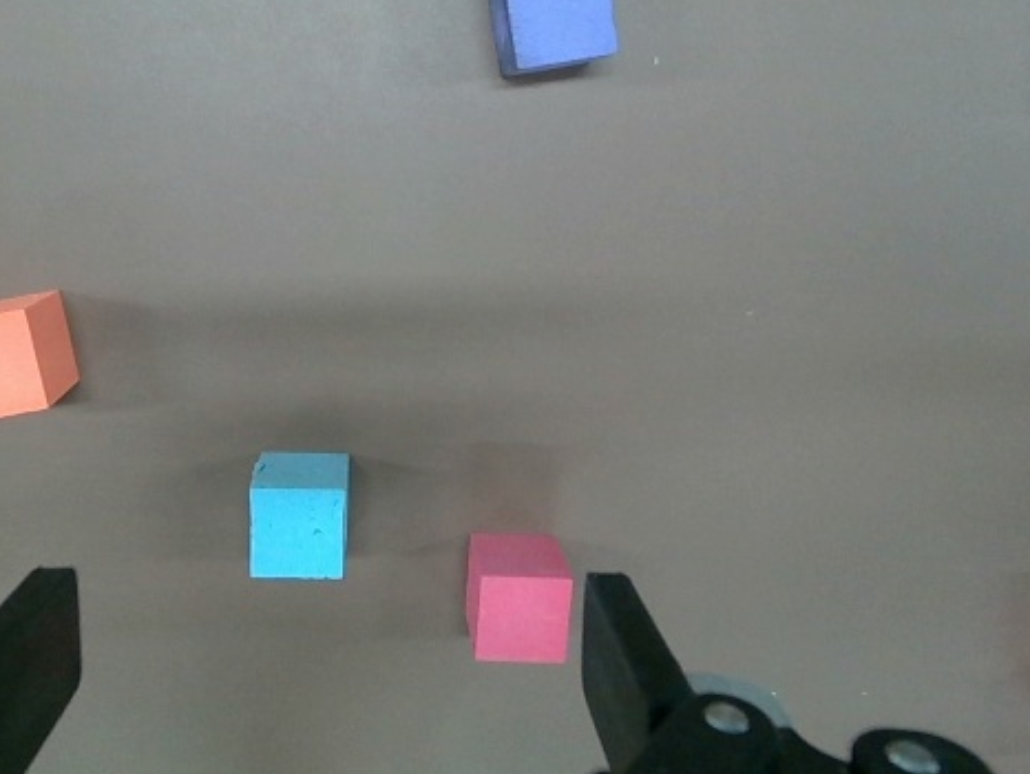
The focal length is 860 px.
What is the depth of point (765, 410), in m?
0.582
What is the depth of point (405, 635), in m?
0.602
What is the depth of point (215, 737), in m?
0.610
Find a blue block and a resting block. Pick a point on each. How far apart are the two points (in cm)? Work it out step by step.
Blue block: pixel (551, 3), depth: about 47.8 cm
Resting block: pixel (297, 489), depth: about 51.3 cm
Difference across the image: about 31.6 cm
Depth difference = 51.3 - 47.8 = 3.5 cm
Total distance = sqrt(difference across the image^2 + depth difference^2) = sqrt(31.6^2 + 3.5^2) = 31.8 cm
